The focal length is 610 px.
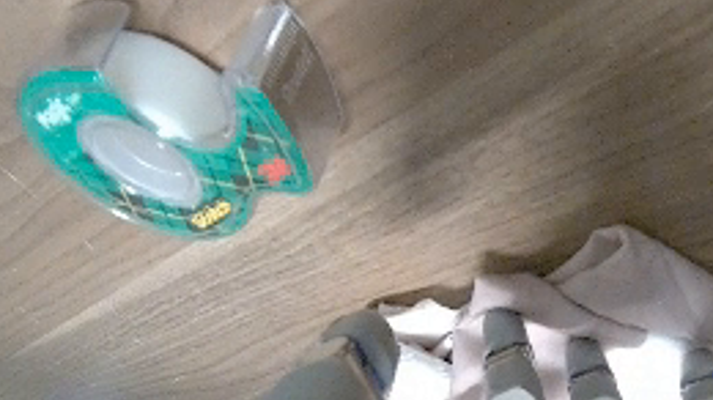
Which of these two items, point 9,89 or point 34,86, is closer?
point 34,86

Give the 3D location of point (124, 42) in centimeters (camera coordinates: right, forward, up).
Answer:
(-5.1, 17.2, 3.2)

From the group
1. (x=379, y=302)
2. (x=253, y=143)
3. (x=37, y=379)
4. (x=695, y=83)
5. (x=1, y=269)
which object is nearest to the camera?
(x=695, y=83)

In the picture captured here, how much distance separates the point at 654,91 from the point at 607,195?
0.035 meters

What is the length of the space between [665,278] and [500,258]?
5.7 cm

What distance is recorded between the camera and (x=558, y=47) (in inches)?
5.43

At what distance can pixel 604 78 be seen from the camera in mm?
138

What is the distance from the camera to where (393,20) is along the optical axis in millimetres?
150

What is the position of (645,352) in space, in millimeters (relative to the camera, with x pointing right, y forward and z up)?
(86, 165, -41)

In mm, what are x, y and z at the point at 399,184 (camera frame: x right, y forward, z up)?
(14, 190, 4)

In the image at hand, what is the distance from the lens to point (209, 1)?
6.52 inches

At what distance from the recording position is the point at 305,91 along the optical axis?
15.9 cm

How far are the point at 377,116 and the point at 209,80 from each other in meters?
0.040

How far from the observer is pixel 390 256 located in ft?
0.724

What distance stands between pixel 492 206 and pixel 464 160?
1.8 centimetres

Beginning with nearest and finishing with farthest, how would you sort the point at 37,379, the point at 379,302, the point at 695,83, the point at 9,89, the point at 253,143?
the point at 695,83, the point at 253,143, the point at 9,89, the point at 379,302, the point at 37,379

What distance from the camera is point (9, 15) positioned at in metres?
0.194

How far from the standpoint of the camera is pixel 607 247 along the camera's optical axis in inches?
6.61

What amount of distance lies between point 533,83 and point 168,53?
0.088m

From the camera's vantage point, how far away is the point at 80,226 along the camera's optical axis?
0.274 meters

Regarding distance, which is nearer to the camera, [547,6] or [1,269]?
[547,6]

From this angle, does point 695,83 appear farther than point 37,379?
No

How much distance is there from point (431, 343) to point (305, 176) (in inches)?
4.01
